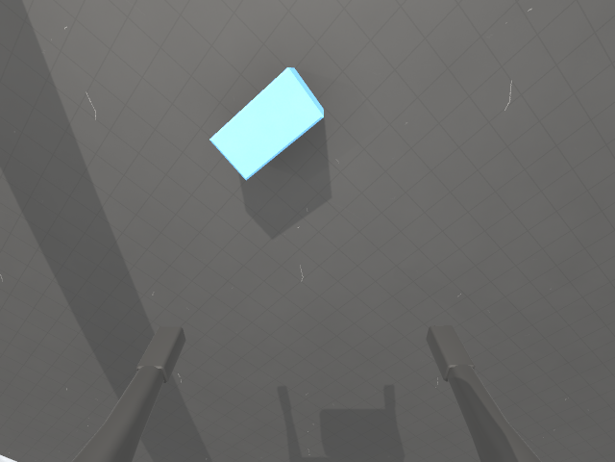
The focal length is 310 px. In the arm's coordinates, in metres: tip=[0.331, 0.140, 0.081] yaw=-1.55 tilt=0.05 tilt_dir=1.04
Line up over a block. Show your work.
Block: at (268, 123)
Where the gripper would land: (313, 204)
Gap right in the image ~ -0.025 m
Gap up in the image ~ 0.068 m
Image right, in the arm's axes = (cos(yaw), sin(yaw)) = (cos(-1.55), sin(-1.55)) = (0.021, -1.000)
Image up, in the arm's axes = (-sin(yaw), cos(yaw)) = (1.000, 0.021)
Move = gap right * image right + gap up * image up = -0.025 * (0.021, -1.000) + 0.068 * (1.000, 0.021) = (0.067, 0.026) m
Target = tip + move = (0.331, 0.140) + (0.067, 0.026) = (0.398, 0.166) m
Distance to move = sqrt(0.067**2 + 0.026**2) = 0.072 m
Lined up to begin with (within 0.02 m)? 0.072 >= 0.02, so no
